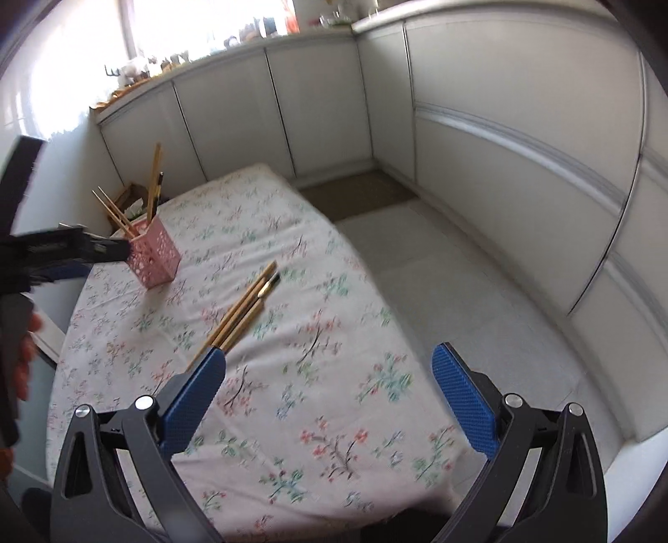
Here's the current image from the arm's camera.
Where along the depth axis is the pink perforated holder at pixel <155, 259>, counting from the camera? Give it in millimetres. about 344 millimetres
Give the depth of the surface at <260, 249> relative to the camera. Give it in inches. about 15 inches
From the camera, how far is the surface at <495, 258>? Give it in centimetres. about 67 centimetres
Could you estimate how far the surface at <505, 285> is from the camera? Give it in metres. about 0.62 metres
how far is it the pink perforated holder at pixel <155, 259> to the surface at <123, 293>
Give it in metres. about 0.14 metres
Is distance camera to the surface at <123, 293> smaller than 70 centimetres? yes
